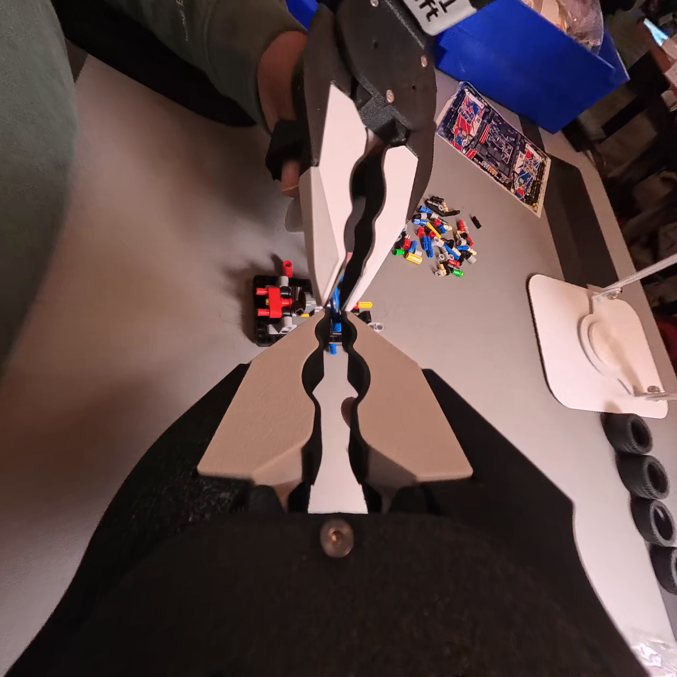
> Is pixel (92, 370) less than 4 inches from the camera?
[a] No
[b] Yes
[a] No
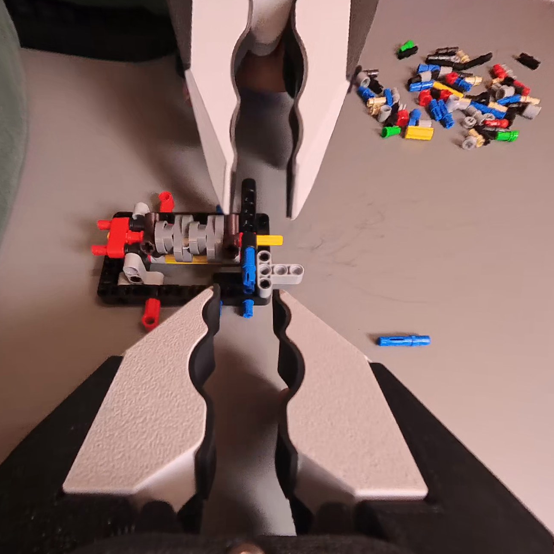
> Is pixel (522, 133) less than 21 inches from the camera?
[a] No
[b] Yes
[b] Yes
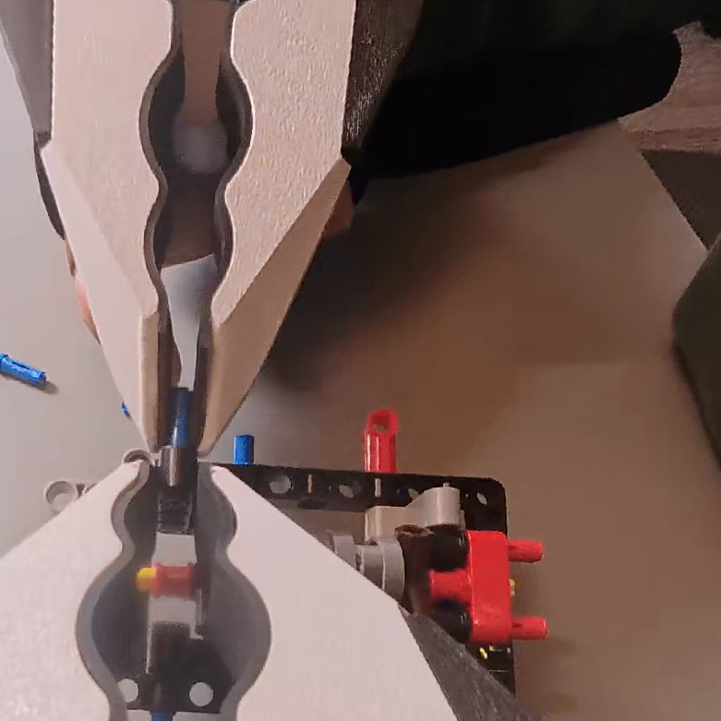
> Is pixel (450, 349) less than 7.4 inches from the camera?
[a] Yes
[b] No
[b] No
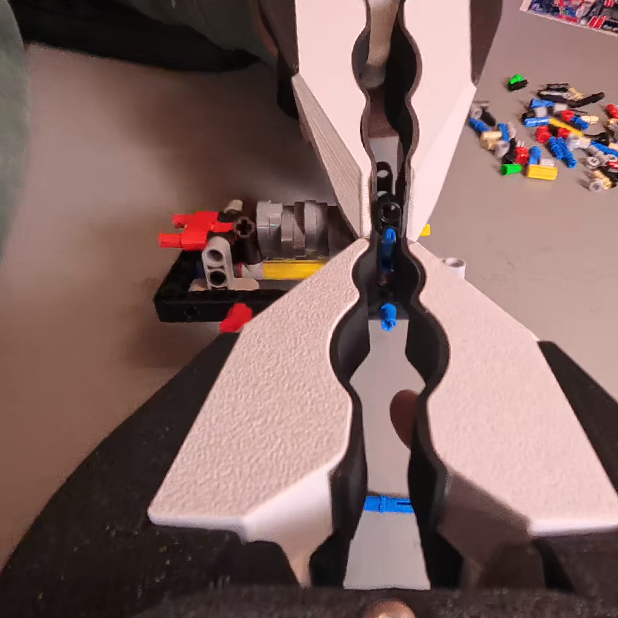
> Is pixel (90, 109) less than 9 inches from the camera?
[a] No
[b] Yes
[a] No
